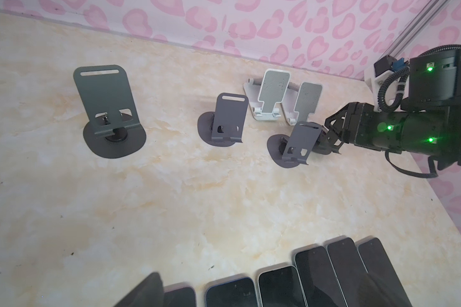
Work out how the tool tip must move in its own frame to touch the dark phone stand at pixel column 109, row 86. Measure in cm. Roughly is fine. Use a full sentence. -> To touch the dark phone stand at pixel column 109, row 86, the robot must shift its gripper 20 cm left, 5 cm up and 24 cm forward.
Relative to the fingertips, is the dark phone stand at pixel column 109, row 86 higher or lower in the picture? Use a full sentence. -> In the picture, the dark phone stand at pixel column 109, row 86 appears higher than the fingertips.
